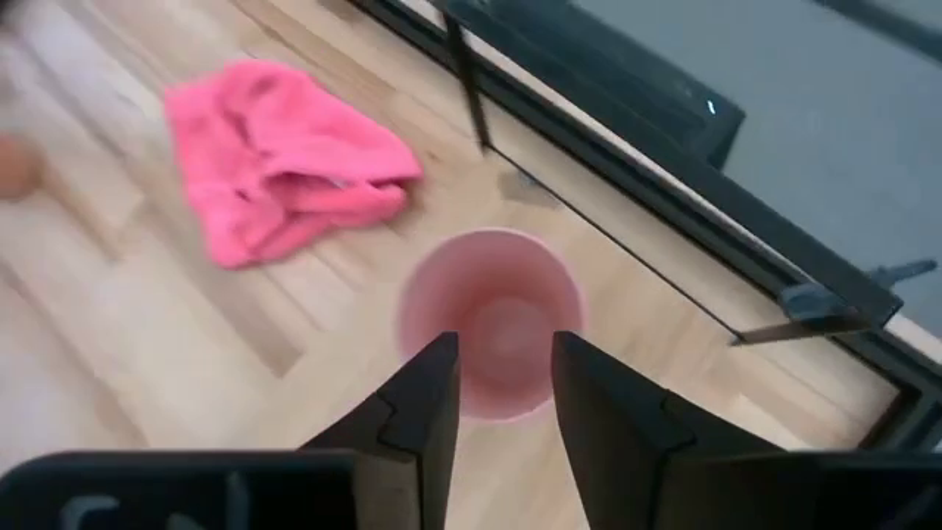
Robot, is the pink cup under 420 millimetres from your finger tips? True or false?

True

